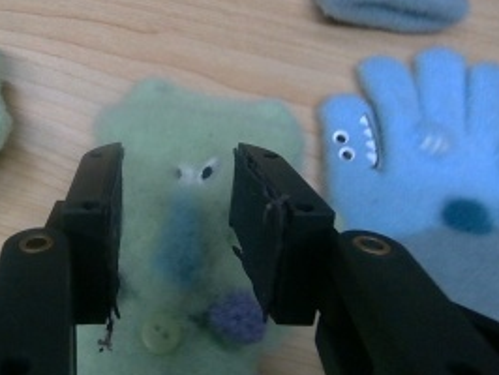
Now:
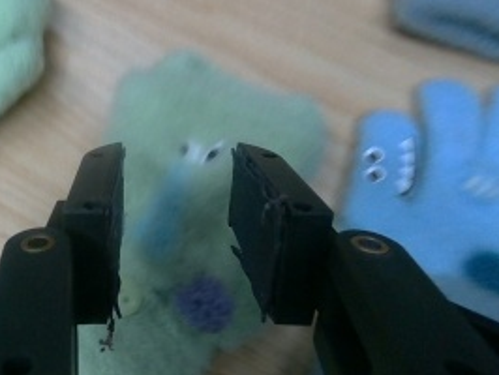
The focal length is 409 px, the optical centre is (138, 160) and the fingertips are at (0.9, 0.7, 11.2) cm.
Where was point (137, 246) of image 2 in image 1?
[164, 277]
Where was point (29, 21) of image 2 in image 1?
out of view
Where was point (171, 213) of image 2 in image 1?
[188, 239]
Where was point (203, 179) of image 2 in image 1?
[207, 199]
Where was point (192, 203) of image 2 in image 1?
[204, 226]
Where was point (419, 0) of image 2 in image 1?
out of view
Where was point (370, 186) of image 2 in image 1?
[346, 166]
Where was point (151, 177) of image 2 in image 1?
[155, 208]
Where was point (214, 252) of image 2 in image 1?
[235, 266]
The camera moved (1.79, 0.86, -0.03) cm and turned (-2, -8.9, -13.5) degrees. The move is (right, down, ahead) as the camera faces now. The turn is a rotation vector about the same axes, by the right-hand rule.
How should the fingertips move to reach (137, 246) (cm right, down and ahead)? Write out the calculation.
Same point in image 1: (164, 277)
Lens distortion: small
Without the rotation = (164, 277) rotated by (2, 8.9, 13.5) degrees = (201, 274)
Parallax in x = 201 - 137 = 64 px
Pixels from centre = 201 - 138 = 63 px
Depth = (focal length · move right - pixels from centre · move ahead) / parallax = (409 · 1.79 - 63 · (-0.03)) / 64 = (732.11 - (-1.89)) / 64 = 734 / 64 = 11.5 cm
Right of the camera = (x - centre x) · depth / focal length = (137 - 138) · 11.5 / 409 = 0.0 cm
Down from the camera = (y - centre y) · depth / focal length = (246 - 160) · 11.5 / 409 = 2.4 cm
From the fingertips = (right, down, depth) - fingertips = (0.0, 2.4, 11.5) - (0.9, 0.7, 11.2) = (-0.9, 1.7, 0.3) cm
Would closing now pinch that exact spot? maybe
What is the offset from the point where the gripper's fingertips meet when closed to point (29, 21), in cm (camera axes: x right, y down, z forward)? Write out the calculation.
Same point in image 1: out of view, so can't triangulate
Estimated depth ≈ 15.4 cm
Right of the camera = (x - centre x) · depth / focal length = (29 - 138) · 15.4 / 409 = -4.1 cm
Down from the camera = (y - centre y) · depth / focal length = (21 - 160) · 15.4 / 409 = -5.2 cm
From the fingertips = (right, down, depth) - fingertips = (-4.1, -5.2, 15.4) - (0.9, 0.7, 11.2) = (-5.0, -5.9, 4.2) cm
Would closing now pinch that exact spot? no
